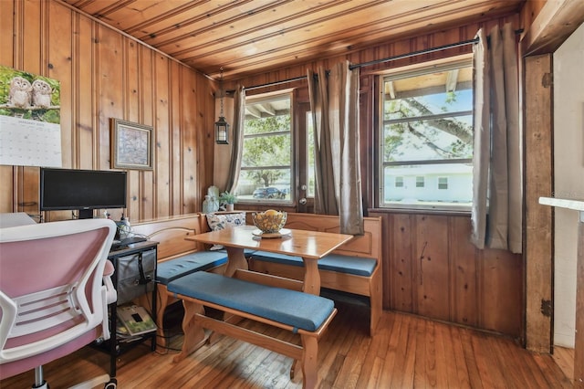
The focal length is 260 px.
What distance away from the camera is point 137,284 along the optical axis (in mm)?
1865

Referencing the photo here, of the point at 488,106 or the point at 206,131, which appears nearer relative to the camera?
the point at 488,106

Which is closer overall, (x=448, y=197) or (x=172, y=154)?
(x=448, y=197)

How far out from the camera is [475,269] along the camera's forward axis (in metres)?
2.29

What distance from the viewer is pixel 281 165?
10.7 feet

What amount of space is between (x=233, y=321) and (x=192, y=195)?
162cm

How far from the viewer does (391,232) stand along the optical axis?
260cm

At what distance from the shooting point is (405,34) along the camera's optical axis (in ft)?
8.02

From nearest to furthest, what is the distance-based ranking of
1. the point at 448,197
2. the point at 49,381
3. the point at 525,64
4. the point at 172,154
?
the point at 49,381 < the point at 525,64 < the point at 448,197 < the point at 172,154

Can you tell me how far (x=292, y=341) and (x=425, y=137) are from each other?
7.24 ft

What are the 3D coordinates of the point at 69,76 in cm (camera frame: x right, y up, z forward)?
(-178, 95, 209)

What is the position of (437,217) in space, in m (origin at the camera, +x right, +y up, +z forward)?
(1.35, -0.22, 2.42)

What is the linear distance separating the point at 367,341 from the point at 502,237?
1364mm

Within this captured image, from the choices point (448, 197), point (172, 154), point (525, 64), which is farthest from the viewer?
point (172, 154)

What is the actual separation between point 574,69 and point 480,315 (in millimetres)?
2009

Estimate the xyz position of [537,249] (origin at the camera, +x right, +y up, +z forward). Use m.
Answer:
(1.84, -0.41, 1.95)

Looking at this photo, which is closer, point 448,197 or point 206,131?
point 448,197

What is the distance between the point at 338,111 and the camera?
264 centimetres

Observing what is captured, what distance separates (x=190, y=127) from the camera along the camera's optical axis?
316cm

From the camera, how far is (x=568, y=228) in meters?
1.90

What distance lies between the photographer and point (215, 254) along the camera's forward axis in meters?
2.66

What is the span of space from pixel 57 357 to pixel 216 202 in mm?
2107

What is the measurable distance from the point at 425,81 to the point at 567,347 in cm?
243
